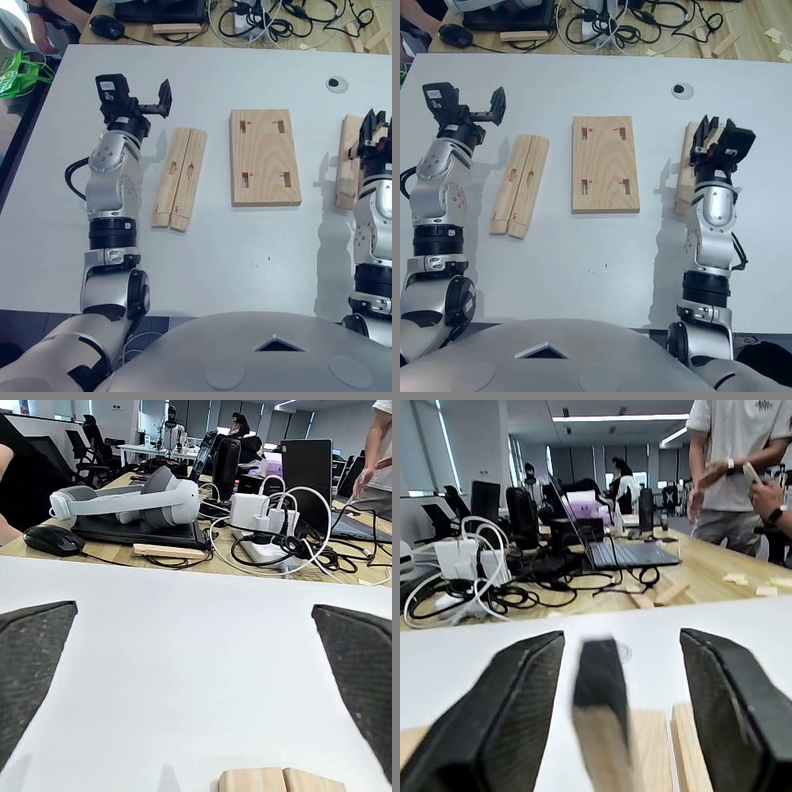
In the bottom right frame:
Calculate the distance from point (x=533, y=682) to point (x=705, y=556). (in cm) approx. 83 centimetres
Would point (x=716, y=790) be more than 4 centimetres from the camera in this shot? yes
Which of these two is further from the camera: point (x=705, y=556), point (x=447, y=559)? point (x=705, y=556)
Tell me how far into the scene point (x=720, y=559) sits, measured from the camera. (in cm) approx. 78 centimetres
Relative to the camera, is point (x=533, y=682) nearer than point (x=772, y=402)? yes
